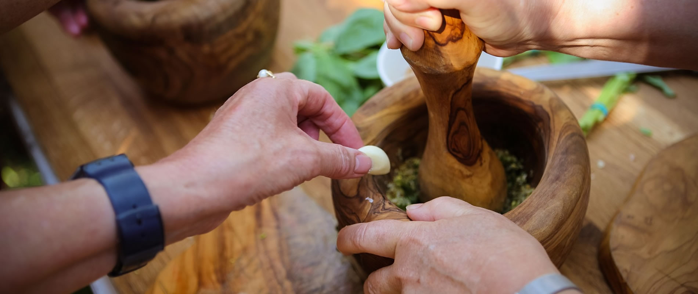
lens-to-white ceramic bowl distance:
0.61 metres
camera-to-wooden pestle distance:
0.43 metres
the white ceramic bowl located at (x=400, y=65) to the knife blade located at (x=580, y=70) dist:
0.17 metres
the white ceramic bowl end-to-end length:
0.12 metres
